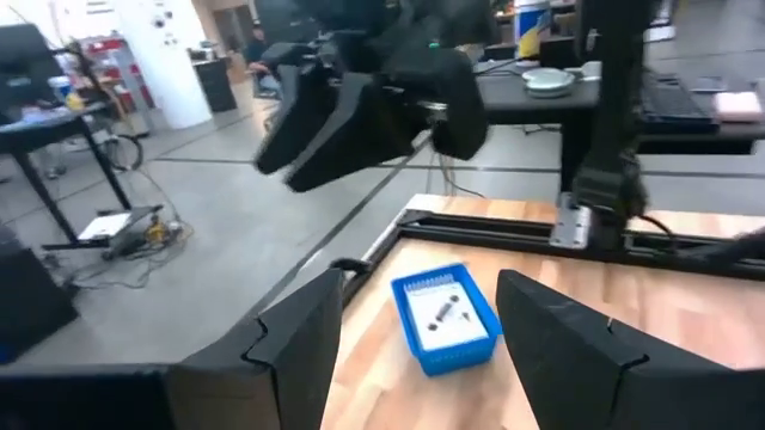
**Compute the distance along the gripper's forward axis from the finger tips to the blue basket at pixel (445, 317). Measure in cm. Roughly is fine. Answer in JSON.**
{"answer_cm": 35}

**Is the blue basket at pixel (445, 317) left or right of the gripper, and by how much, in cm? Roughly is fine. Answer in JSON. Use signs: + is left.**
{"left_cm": -7}

